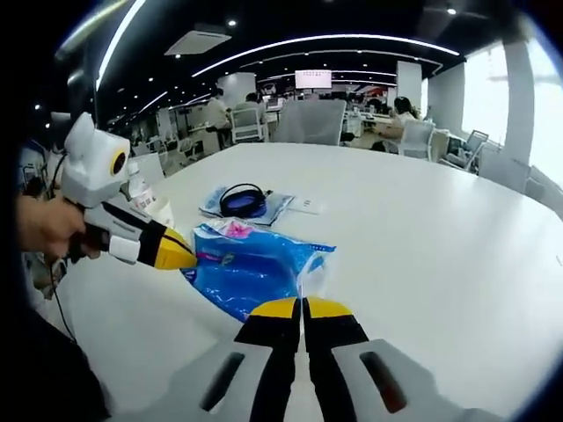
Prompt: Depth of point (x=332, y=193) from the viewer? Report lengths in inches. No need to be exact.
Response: Approximately 19 in.

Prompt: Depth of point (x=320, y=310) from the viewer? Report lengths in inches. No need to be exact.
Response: Approximately 4 in.

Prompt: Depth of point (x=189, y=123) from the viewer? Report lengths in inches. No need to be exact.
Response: Approximately 172 in.

